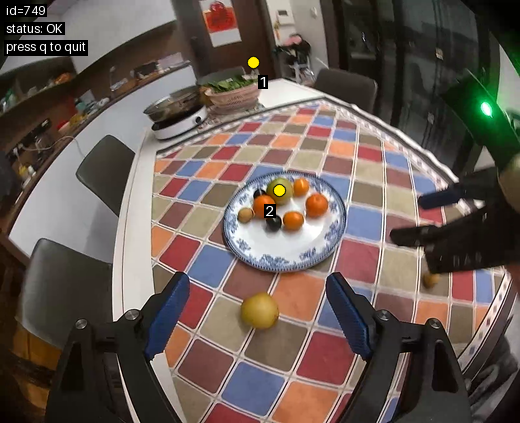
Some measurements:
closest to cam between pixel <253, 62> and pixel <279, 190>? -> Pixel <279, 190>.
